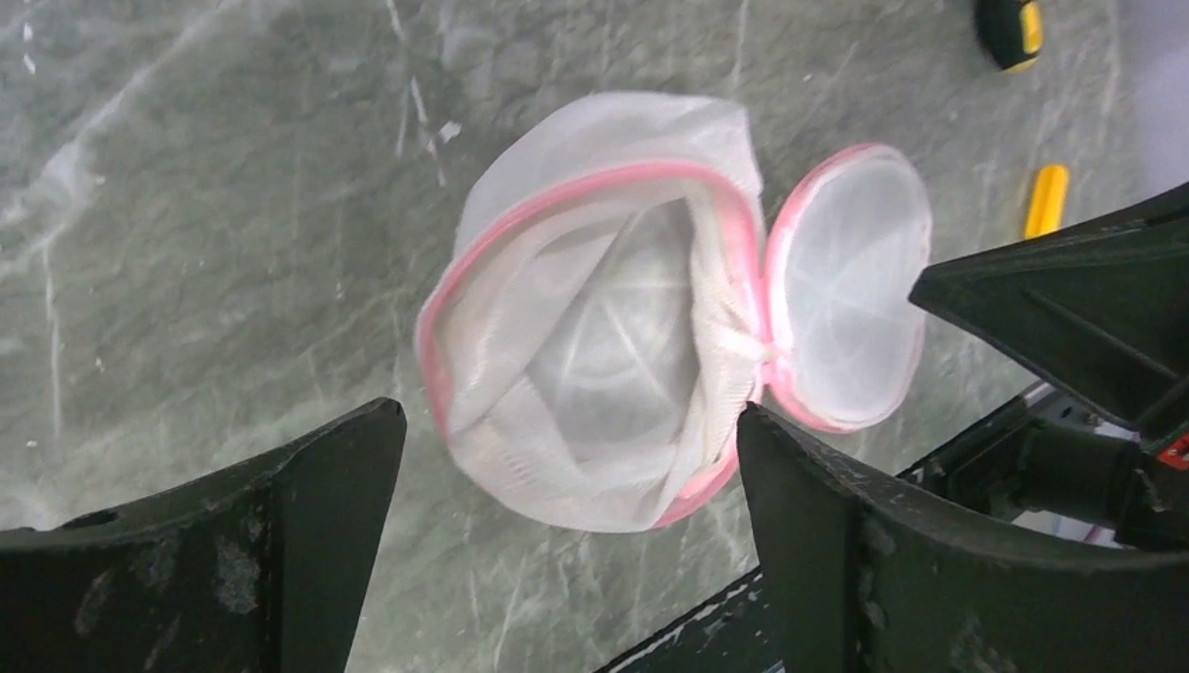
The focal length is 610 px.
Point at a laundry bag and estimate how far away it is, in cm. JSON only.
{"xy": [617, 318], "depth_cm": 27.8}
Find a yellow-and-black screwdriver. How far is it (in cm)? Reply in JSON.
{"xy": [1008, 28], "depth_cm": 37.5}
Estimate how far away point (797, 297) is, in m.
0.320
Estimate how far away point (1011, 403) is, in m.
0.452
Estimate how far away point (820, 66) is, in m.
0.329
